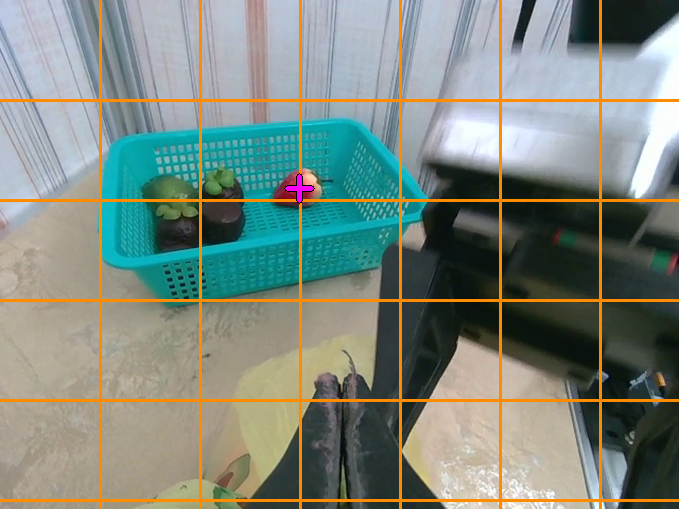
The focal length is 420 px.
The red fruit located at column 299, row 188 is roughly 67 mm across.
